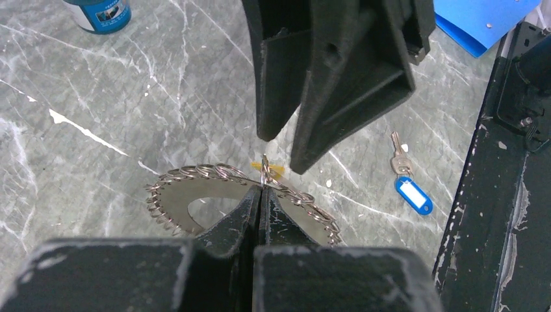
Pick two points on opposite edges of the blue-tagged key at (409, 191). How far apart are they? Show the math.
True size ≈ 5.0 cm
Edge pixels: (397, 179), (430, 212)
Size in the image = √((430 - 397)² + (212 - 179)²) = 47 px
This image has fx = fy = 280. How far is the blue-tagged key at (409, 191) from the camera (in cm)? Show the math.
Depth = focal length × true size / size in the image = 280 × 5.0 / 47 = 29.8 cm
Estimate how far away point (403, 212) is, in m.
0.30
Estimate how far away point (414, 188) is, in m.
0.31
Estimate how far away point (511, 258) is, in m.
0.29
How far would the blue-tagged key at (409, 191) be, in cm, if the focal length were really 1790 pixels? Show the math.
Depth = focal length × true size / size in the image = 1790 × 5.0 / 47 = 190.4 cm
